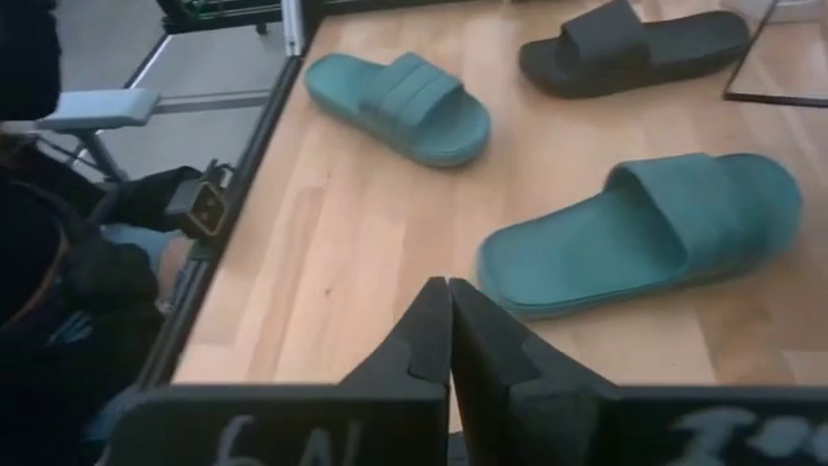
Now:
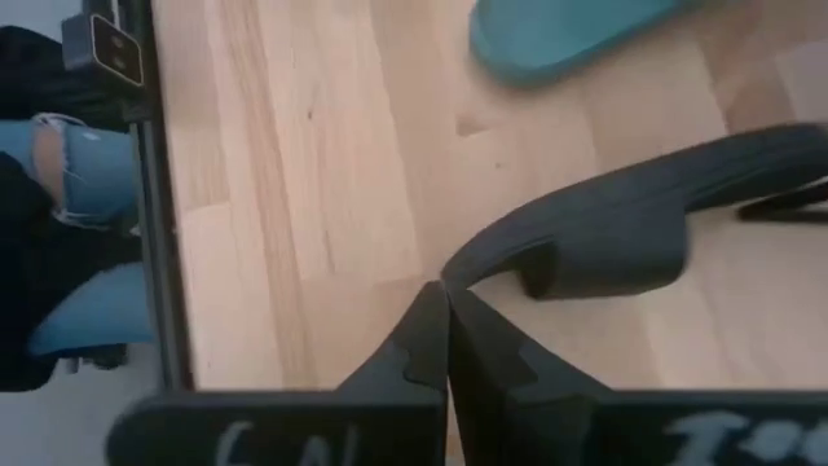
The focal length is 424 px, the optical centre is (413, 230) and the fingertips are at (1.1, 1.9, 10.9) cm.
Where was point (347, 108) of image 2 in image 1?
[359, 294]
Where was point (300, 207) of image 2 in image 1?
[285, 370]
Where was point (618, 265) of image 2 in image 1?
out of view
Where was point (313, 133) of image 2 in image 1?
[324, 308]
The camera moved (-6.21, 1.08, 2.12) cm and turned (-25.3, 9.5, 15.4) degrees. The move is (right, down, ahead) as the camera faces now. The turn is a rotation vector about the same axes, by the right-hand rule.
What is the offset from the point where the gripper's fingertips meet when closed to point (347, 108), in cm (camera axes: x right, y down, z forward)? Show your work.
Same point in image 1: (359, 294)
Lens distortion: small
With the camera's turn undone = (359, 294) rotated by (25.3, -9.5, -15.4) degrees = (277, 127)
Parallax in x = 277 - 347 = -70 px
Pixels from centre = 277 - 413 = -136 px
Depth = (focal length × move right - pixels from centre × move ahead) / parallax = (424 × (-6.21) - (-136) × 2.12) / (-70) = (-2633.04 - (-288.32)) / (-70) = -2344.72 / (-70) = 33.5 cm
Right of the camera = (x - centre x) × depth / focal length = (347 - 413) × 33.5 / 424 = -5.2 cm
Down from the camera = (y - centre y) × depth / focal length = (108 - 230) × 33.5 / 424 = -9.6 cm
From the fingertips = (right, down, depth) - fingertips = (-5.2, -9.6, 33.5) - (1.1, 1.9, 10.9) = (-6.3, -11.5, 22.6) cm
Would the fingertips close on that exact spot? no
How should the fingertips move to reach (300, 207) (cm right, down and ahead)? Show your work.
Same point in image 1: (285, 370)
Lens distortion: small
With the camera's turn undone = (285, 370) rotated by (25.3, -9.5, -15.4) degrees = (232, 220)
Parallax in x = 232 - 300 = -68 px
Pixels from centre = 232 - 413 = -181 px
Depth = (focal length × move right - pixels from centre × move ahead) / parallax = (424 × (-6.21) - (-181) × 2.12) / (-68) = (-2633.04 - (-383.72)) / (-68) = -2249.32 / (-68) = 33.1 cm
Right of the camera = (x - centre x) × depth / focal length = (300 - 413) × 33.1 / 424 = -8.8 cm
Down from the camera = (y - centre y) × depth / focal length = (207 - 230) × 33.1 / 424 = -1.8 cm
From the fingertips = (right, down, depth) - fingertips = (-8.8, -1.8, 33.1) - (1.1, 1.9, 10.9) = (-9.9, -3.7, 22.2) cm
Would the fingertips close on that exact spot? no
